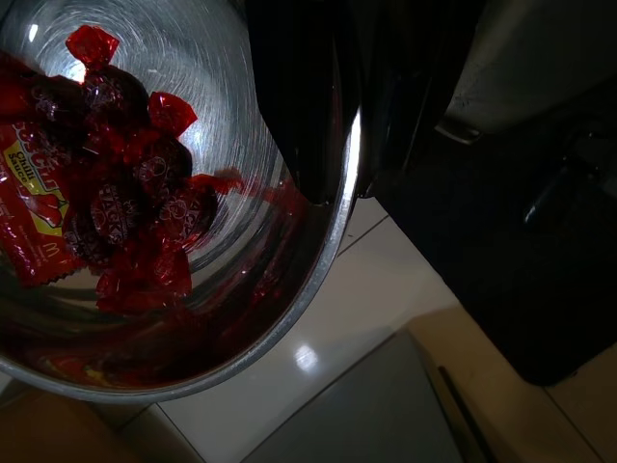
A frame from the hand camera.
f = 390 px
Q: Which one's further back, the metal bowl located at <328, 250> or the spot at <122, 66>?
A: The spot at <122, 66>
Q: In this picture, how far from the camera is the spot at <98, 14>?
A: 0.158 m
Q: Tell me the distance between the camera and the spot at <331, 168>.
A: 0.077 m
Q: Estimate the distance from the camera to the spot at <394, 103>.
A: 0.063 m
Q: What is the depth value of the spot at <94, 135>?
A: 0.162 m
Q: What distance is there between the spot at <94, 135> and the metal bowl located at <328, 250>?
A: 0.124 m
Q: For this image, determine the depth of the spot at <114, 15>.
A: 0.154 m
